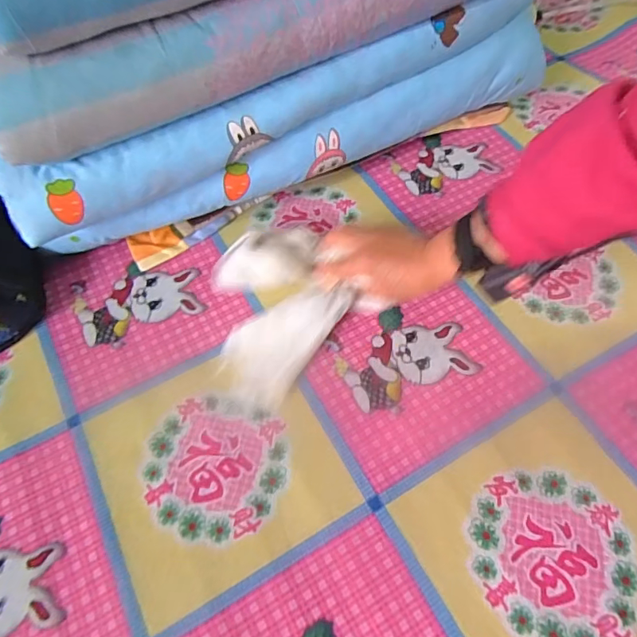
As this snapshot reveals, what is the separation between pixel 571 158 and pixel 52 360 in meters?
0.511

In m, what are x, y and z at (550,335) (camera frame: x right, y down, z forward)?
(0.256, 0.019, 0.523)

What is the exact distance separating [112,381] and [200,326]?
0.106 meters

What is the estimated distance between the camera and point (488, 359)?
0.498 metres

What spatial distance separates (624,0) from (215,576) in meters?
1.075

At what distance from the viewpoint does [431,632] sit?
37.4 centimetres

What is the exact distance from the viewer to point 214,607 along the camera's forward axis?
1.261ft

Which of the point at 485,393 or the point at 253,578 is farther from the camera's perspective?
the point at 485,393

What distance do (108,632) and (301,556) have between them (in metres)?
0.160

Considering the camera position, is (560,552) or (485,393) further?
(485,393)

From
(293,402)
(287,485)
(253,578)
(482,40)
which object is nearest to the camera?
(253,578)

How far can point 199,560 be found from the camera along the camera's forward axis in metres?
0.403

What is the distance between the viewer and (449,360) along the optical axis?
50.1 cm

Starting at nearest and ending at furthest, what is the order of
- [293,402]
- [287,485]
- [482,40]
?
[287,485]
[293,402]
[482,40]

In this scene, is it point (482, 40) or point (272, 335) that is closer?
point (272, 335)

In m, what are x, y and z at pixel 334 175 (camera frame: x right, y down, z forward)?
(0.022, -0.195, 0.647)

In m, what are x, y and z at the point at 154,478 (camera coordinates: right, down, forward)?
(-0.153, 0.149, 0.441)

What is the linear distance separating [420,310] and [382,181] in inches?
8.47

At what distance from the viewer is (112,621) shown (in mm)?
379

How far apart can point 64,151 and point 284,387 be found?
0.298 metres

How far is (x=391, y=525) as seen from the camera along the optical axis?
420 mm

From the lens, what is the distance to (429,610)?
0.383m

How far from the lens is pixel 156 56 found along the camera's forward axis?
0.406m
